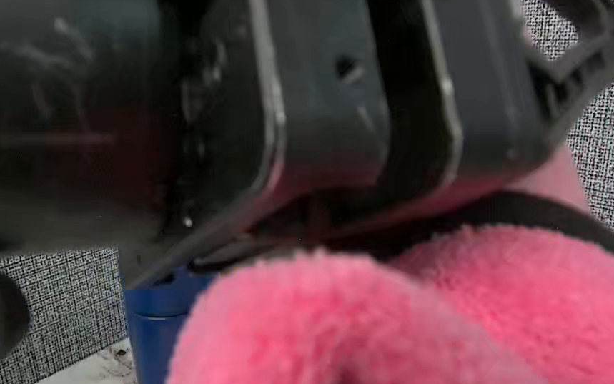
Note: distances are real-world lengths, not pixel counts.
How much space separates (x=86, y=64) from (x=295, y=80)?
0.093 feet

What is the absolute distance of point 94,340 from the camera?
0.629 meters

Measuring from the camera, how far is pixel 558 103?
10.1cm

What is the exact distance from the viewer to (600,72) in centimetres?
10.2

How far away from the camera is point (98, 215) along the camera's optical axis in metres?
0.069

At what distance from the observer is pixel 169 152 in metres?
0.067

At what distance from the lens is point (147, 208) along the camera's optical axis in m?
0.070

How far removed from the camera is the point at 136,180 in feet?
0.219

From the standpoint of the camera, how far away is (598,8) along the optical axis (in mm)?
95

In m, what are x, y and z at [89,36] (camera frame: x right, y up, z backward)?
(-0.027, 0.018, -0.060)

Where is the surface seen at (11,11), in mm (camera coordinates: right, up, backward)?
(-35, 20, -56)

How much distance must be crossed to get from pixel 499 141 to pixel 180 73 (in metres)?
0.042

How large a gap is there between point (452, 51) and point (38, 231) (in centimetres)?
5.9

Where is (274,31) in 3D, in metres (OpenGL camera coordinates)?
(-0.003, 0.015, -0.050)

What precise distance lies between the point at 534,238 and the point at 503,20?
1.35 inches

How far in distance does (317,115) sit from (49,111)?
0.034 m

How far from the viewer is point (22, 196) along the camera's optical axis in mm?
62

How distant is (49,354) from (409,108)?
2.143 feet
